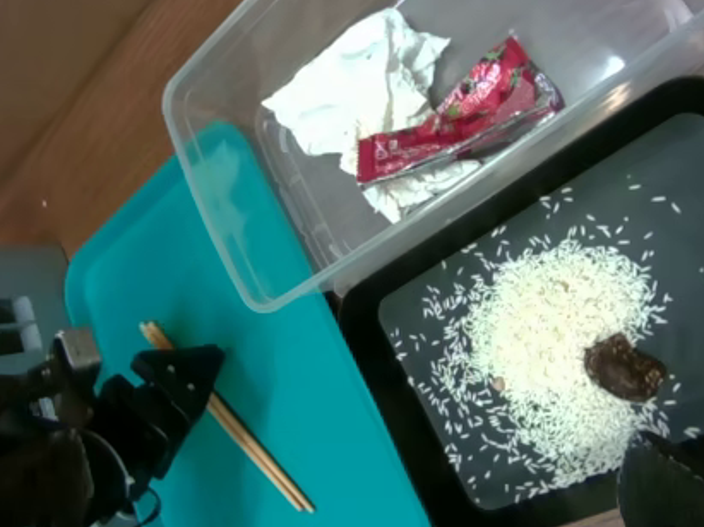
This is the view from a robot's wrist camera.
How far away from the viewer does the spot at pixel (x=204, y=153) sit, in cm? 39.8 centimetres
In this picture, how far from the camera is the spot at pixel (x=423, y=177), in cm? 36.4 centimetres
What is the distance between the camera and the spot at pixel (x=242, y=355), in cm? 49.1 centimetres
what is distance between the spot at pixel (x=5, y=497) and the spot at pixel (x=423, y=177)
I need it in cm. 31.8 centimetres
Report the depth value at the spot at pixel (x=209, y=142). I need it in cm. 41.3 centimetres
